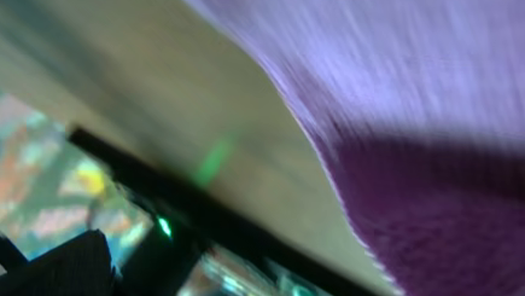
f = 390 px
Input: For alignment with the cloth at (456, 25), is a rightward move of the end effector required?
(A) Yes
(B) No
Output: (A) Yes
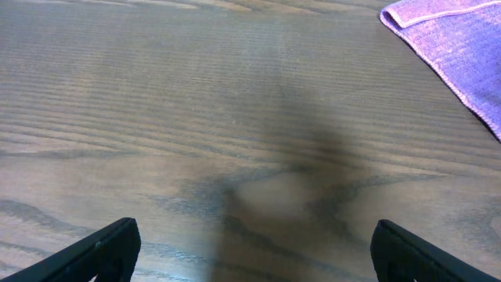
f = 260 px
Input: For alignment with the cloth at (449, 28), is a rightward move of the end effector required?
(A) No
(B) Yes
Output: (B) Yes
